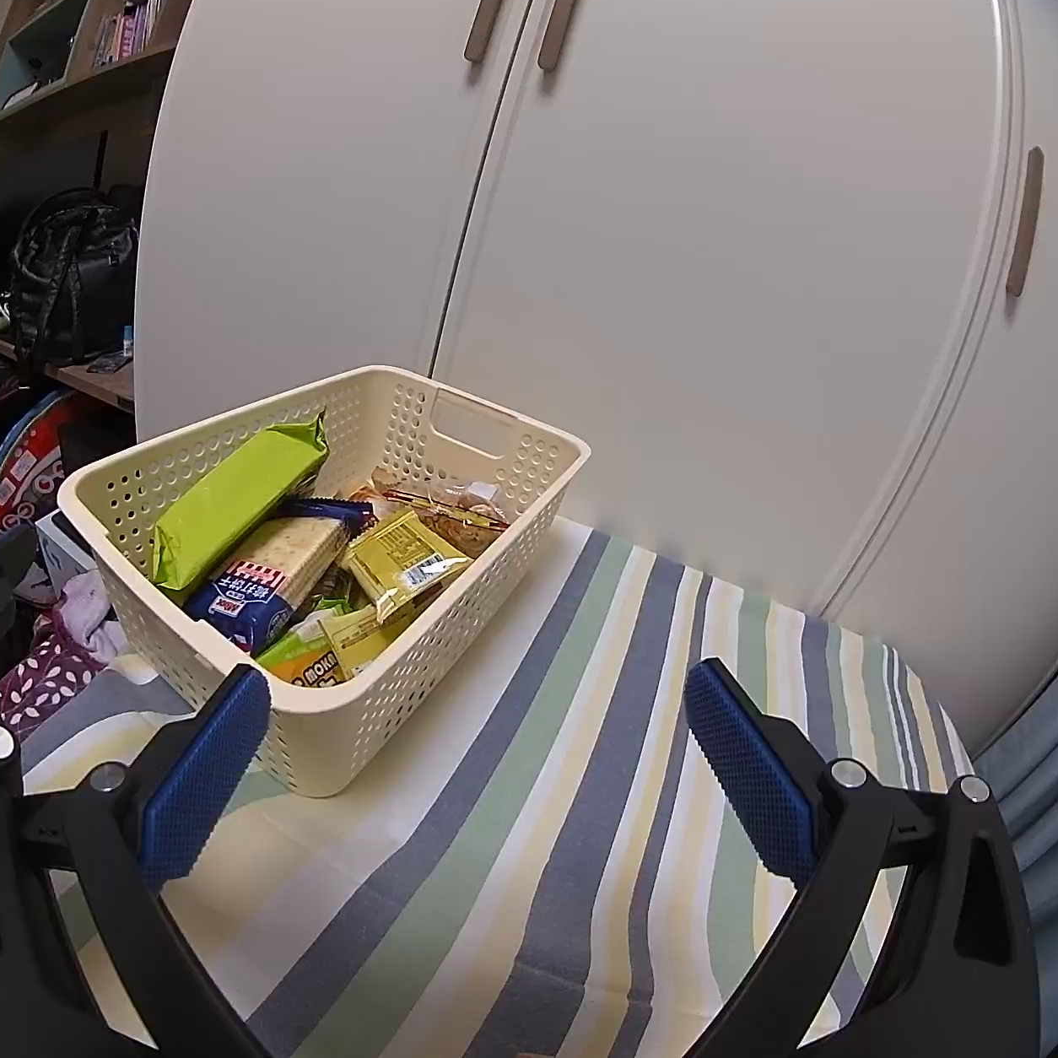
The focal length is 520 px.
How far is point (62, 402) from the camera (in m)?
0.712
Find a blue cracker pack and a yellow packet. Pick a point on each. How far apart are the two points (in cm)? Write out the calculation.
Blue cracker pack: pixel (277, 565), depth ≈ 24.1 cm
Yellow packet: pixel (403, 552), depth ≈ 25.7 cm
Difference across the image ≈ 6.2 cm
Depth difference = 25.7 − 24.1 = 1.6 cm
Total distance = √(difference across the image² + depth difference²) = √(6.2² + 1.6²) = 6.4 cm
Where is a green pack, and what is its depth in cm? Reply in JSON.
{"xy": [234, 492], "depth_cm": 24.0}
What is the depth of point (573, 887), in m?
0.193
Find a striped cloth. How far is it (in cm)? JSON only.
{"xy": [564, 788], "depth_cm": 24.6}
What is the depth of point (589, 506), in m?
0.460
